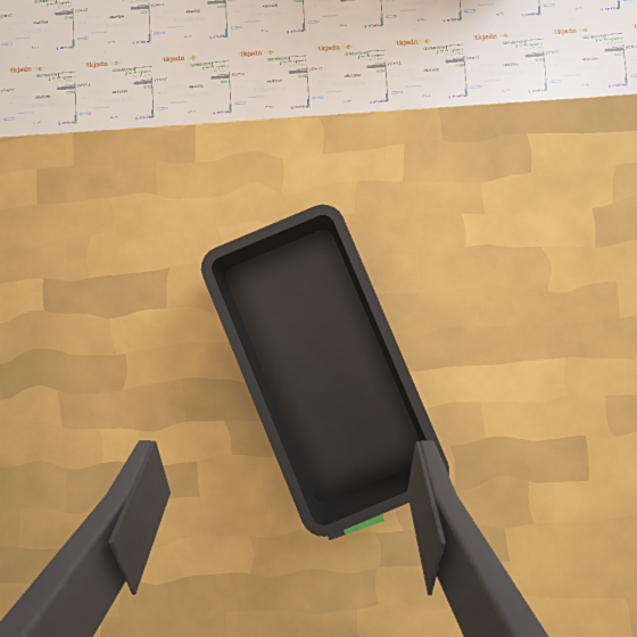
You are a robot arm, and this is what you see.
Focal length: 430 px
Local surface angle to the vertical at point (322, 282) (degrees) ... 90°
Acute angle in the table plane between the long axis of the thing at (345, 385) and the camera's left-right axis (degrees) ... 67°
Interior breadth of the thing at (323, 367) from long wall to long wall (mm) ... 103 millimetres
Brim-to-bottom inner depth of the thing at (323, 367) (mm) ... 46 millimetres
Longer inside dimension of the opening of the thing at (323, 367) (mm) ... 221 millimetres
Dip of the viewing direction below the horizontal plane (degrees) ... 87°
